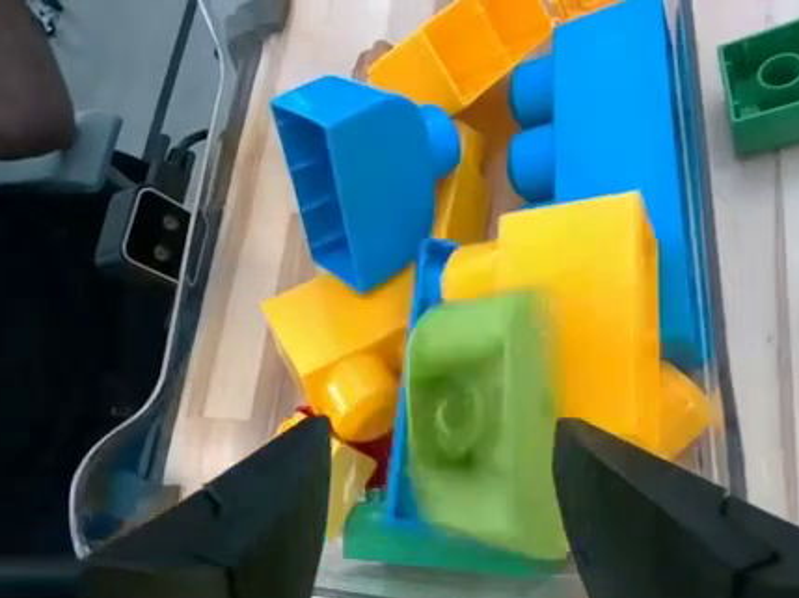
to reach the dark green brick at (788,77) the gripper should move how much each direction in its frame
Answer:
12.0 centimetres right, then 6.7 centimetres up, then 11.7 centimetres forward
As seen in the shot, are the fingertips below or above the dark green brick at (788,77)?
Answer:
below
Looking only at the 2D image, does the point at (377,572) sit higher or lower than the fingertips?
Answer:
lower
